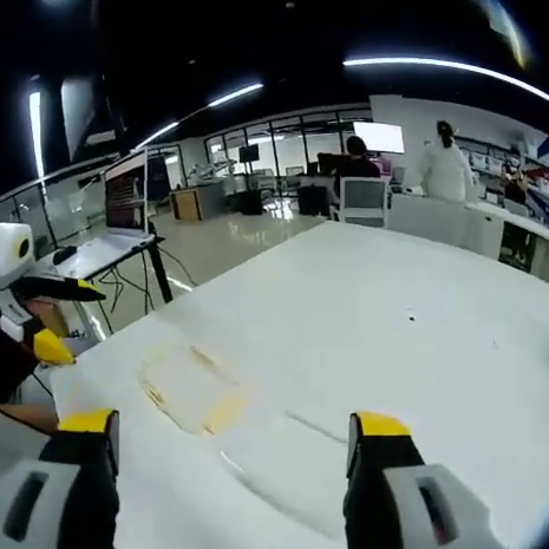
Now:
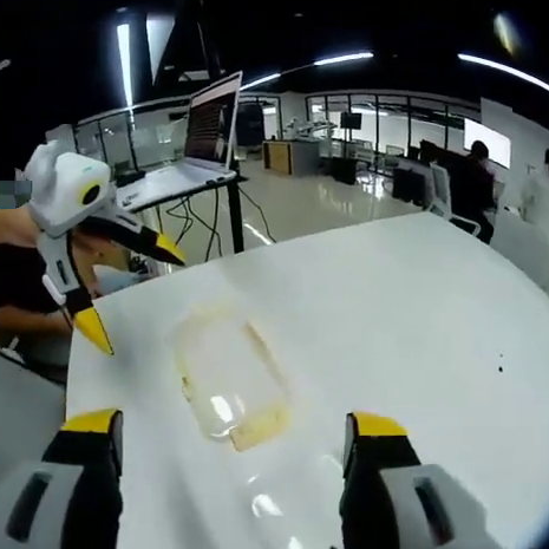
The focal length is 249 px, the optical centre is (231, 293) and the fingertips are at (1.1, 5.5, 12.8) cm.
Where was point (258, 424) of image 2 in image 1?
[223, 415]
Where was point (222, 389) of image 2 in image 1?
[188, 399]
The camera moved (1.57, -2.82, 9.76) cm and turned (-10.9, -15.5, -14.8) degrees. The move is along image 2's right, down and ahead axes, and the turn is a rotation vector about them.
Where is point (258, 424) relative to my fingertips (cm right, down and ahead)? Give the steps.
In image 1: (223, 415)
Lens distortion: large, but it mostly cancels out here
With the camera's turn undone = (223, 415) rotated by (10.9, 15.5, 14.8) degrees = (265, 365)
Disparity in y = 365 − 424 = -59 px
Pixels from centre = 365 − 293 = 72 px
Depth = (focal length × move down − pixels from centre × move ahead) ÷ disparity = (249 × (-2.82) − 72 × 9.76) ÷ (-59) = (-702.18 − 702.72) ÷ (-59) = -1404.9 ÷ (-59) = 23.8 cm
Right of the camera ≈ 2.9 cm
Down from the camera ≈ 13.9 cm
Offset = (right, down, depth) − fingertips = (2.9, 13.9, 23.8) − (1.1, 5.5, 12.8) = (1.8, 8.4, 11.0) cm
Would closing now pinch that exact spot? no
